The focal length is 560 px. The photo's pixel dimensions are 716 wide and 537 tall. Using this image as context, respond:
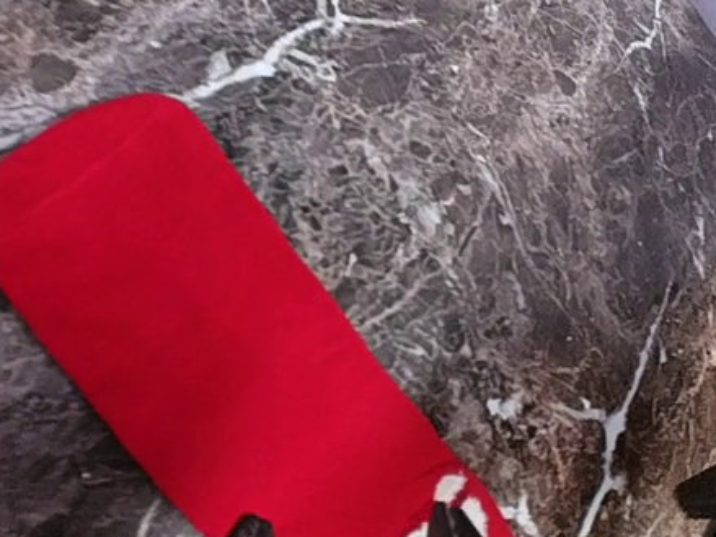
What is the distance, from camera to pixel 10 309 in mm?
138

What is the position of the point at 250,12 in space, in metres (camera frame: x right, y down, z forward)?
(-0.041, -0.098, 0.198)

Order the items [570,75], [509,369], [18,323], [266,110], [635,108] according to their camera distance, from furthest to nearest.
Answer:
[635,108]
[570,75]
[509,369]
[266,110]
[18,323]

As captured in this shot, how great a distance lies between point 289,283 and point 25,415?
0.090 meters

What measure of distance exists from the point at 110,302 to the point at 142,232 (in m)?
0.023

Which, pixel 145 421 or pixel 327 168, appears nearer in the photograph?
pixel 145 421

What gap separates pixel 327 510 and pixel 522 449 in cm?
9.0

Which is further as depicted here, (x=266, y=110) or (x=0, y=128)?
(x=266, y=110)

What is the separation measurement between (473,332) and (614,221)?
0.115 meters

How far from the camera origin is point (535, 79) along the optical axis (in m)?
0.266

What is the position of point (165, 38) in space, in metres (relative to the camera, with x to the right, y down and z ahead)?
(-0.068, -0.081, 0.179)

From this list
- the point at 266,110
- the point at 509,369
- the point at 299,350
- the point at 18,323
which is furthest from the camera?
the point at 509,369

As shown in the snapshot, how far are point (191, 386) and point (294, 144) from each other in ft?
0.298

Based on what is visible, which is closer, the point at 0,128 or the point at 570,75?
the point at 0,128

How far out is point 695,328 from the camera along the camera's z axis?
0.936ft

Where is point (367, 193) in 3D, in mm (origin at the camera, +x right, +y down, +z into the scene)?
(4, -27, 202)

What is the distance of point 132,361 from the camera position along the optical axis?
147 mm

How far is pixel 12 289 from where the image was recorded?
0.439ft

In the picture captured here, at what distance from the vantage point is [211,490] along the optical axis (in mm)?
146

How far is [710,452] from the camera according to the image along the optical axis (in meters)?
0.270

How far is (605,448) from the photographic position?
9.03 inches

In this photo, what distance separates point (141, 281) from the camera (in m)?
0.153

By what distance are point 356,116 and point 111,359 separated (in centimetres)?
12.5
